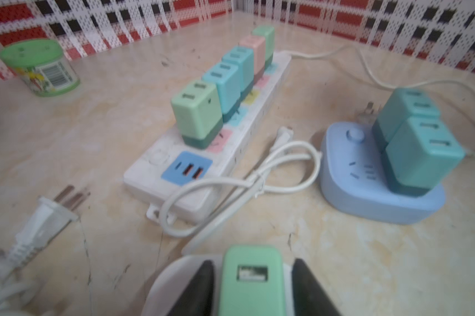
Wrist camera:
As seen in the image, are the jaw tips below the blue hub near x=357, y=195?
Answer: yes
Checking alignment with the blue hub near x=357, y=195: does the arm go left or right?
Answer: right
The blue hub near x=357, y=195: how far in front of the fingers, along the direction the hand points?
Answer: about 6.7 centimeters
